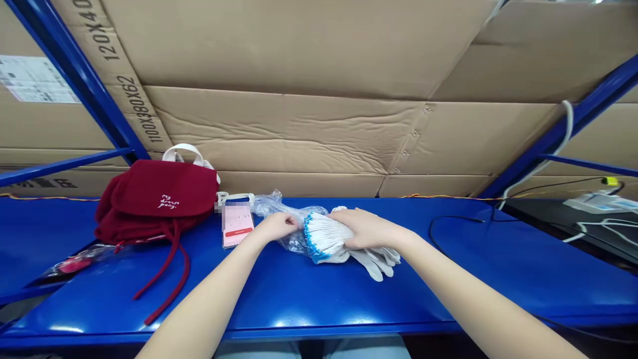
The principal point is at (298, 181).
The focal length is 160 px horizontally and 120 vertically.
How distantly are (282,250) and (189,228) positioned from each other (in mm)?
249

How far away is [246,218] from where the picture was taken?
16.94 inches

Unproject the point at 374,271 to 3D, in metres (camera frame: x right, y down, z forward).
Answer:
(0.148, 0.235, 0.307)

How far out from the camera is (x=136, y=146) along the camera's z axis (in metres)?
0.433

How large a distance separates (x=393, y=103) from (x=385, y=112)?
27 mm

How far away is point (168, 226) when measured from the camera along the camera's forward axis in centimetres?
34.2

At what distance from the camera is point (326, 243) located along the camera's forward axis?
308 mm

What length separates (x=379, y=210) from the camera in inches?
20.85

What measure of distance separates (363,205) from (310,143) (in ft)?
1.131

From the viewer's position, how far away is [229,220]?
1.389ft

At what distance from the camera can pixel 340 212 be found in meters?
0.337

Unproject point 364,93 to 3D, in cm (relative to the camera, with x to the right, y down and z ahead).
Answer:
(15.5, -26.8, 36.8)

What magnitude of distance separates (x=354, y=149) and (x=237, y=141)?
0.345 m

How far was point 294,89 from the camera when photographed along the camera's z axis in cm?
35.1

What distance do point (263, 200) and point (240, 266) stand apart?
244 mm

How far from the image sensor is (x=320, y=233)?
1.067ft

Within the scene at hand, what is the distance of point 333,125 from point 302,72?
0.162 metres

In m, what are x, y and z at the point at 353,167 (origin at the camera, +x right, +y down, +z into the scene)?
(0.181, -0.054, 0.514)
